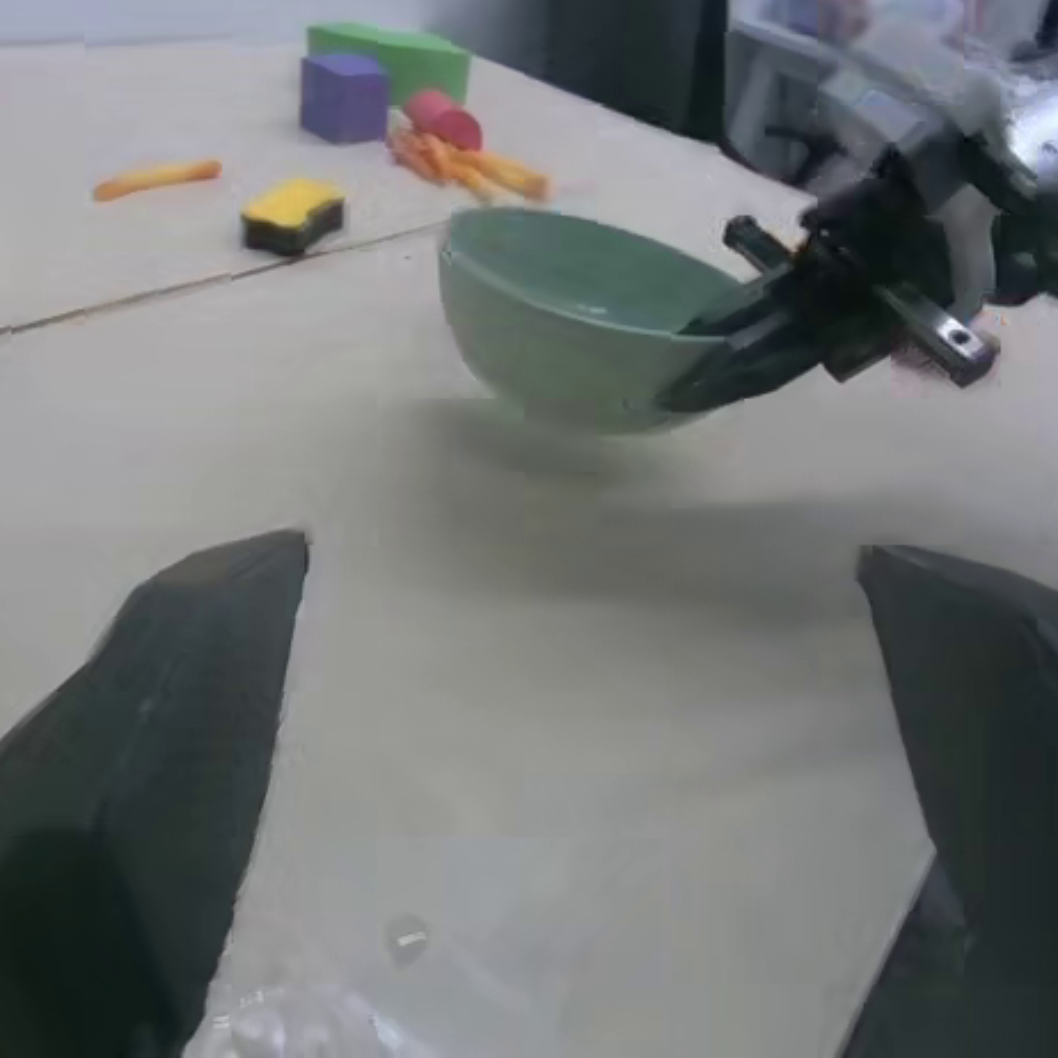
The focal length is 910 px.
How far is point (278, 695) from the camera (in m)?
0.091
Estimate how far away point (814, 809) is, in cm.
25.6
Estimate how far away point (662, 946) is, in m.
0.215
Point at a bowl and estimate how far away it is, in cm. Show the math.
Position in the image: (598, 342)
Edge pixels: (441, 280), (694, 361)
Span in the image = sqrt((694 - 441)**2 + (361 - 280)**2) = 266 px
True span ~ 9.5 cm
Depth = focal length * true span / span in the image = 910 * 9.5 / 266 = 32.5 cm
